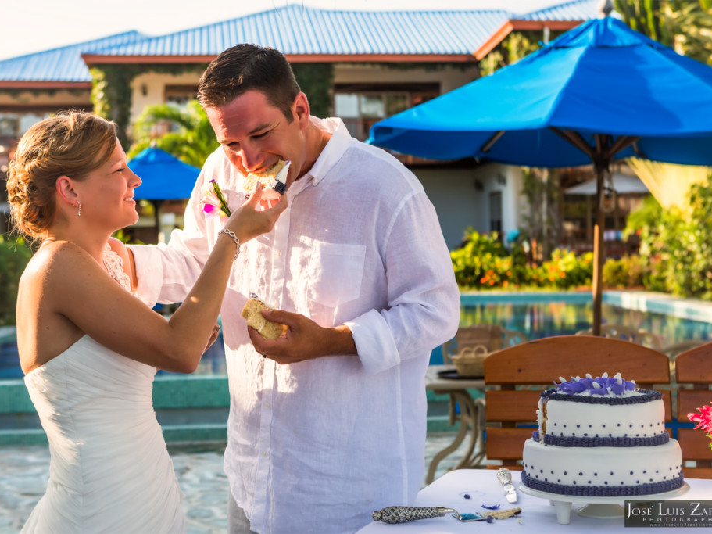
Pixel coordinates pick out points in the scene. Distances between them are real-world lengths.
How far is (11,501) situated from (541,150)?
14.1 feet

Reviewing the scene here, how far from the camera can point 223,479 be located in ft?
17.4

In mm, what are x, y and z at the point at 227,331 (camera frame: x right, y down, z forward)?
(-336, 169, 2085)

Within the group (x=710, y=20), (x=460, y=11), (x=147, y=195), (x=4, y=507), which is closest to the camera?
(x=4, y=507)

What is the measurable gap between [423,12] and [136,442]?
2424 centimetres

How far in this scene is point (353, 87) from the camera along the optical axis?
22.5m

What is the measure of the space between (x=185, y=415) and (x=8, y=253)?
8339 mm

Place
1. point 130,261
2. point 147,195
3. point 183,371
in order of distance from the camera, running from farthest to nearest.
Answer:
point 147,195, point 130,261, point 183,371

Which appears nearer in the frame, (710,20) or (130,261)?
(130,261)

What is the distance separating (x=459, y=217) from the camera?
23192 mm

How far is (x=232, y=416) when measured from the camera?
210 centimetres

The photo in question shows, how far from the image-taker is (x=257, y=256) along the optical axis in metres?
2.03

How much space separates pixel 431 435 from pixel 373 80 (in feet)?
57.2

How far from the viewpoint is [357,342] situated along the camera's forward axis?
70.6 inches

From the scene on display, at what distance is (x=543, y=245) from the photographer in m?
19.5

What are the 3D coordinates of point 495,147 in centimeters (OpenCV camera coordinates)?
(101, -87, 582)

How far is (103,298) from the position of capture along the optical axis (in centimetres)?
170

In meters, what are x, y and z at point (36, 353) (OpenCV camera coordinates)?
(-0.71, 0.19, 1.77)

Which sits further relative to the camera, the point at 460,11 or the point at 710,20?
the point at 460,11

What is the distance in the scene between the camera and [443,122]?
13.7 ft

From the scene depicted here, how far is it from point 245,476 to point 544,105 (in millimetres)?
2614

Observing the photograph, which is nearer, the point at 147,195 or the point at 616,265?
the point at 147,195

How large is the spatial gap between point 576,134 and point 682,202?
33.7ft
